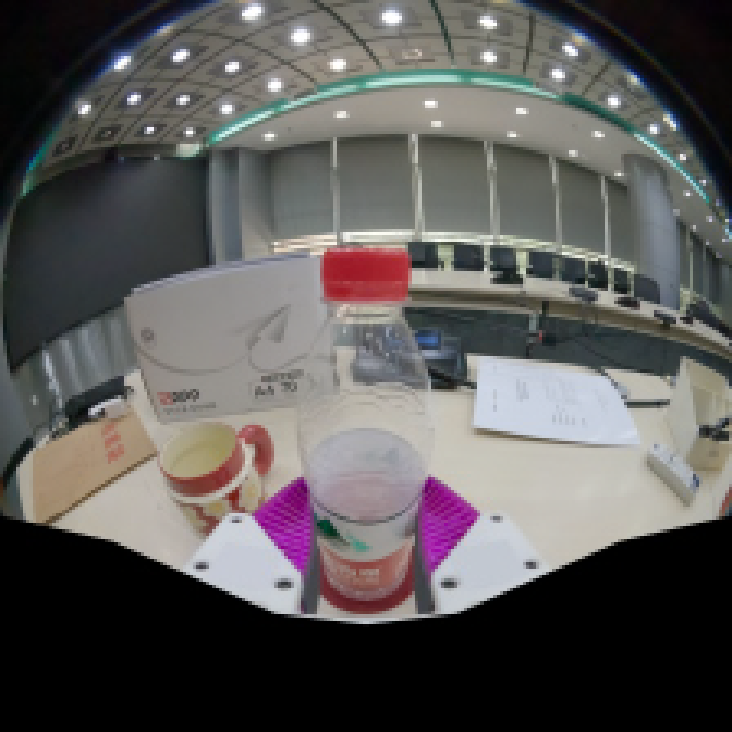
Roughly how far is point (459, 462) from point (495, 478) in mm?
48

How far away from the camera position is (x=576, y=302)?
4.049 ft

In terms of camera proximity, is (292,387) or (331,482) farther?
(292,387)

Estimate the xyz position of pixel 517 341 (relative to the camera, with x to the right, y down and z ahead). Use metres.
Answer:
(1.444, -0.221, 2.476)

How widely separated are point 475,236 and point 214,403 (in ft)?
16.45

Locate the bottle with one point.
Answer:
(370, 361)

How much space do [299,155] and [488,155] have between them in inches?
134.80

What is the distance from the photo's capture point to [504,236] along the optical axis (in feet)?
13.89

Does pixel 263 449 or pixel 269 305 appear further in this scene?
pixel 269 305

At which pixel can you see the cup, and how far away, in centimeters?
(210,478), 17.6 centimeters

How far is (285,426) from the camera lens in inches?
15.07

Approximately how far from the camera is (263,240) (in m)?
4.34

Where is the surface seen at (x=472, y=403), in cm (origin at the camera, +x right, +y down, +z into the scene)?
(16.0, 6.0, 41.6)

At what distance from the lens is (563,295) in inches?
52.14

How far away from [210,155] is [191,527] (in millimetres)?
4849

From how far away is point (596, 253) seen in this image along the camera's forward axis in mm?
3879

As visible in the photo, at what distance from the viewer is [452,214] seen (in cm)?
425.3

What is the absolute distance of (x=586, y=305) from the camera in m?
1.21

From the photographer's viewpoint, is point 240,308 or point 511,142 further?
point 511,142
